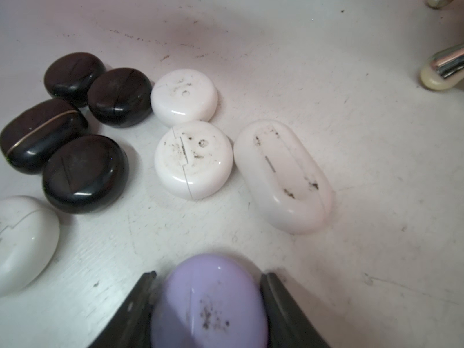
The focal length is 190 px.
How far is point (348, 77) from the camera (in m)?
0.162
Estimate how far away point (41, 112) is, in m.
0.131
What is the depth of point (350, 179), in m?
0.121
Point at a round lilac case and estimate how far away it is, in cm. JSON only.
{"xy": [209, 309], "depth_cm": 7.2}
